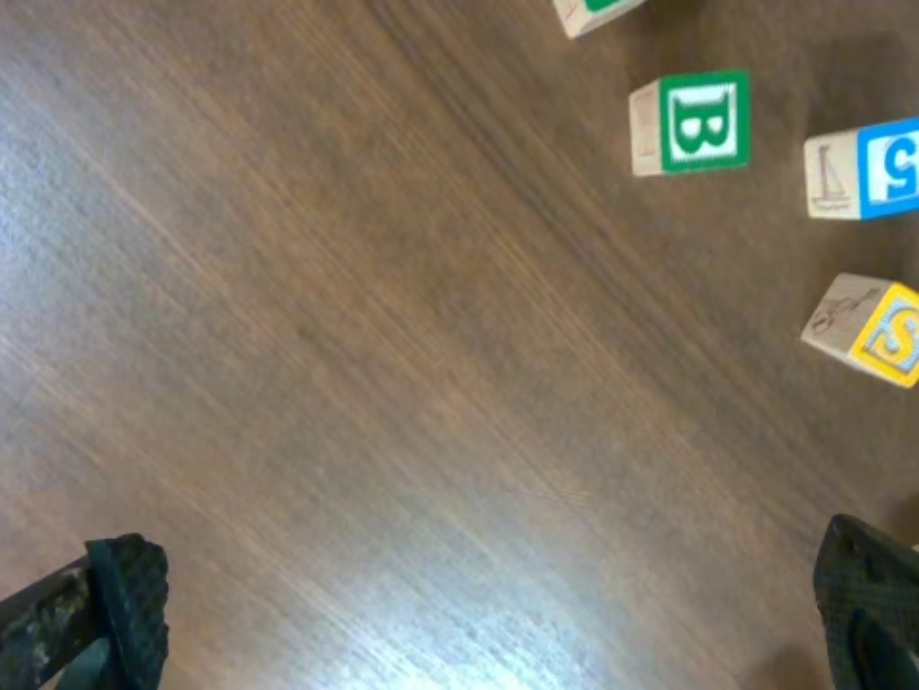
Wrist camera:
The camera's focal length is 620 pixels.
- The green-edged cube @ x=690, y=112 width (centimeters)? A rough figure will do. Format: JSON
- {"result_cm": 4}
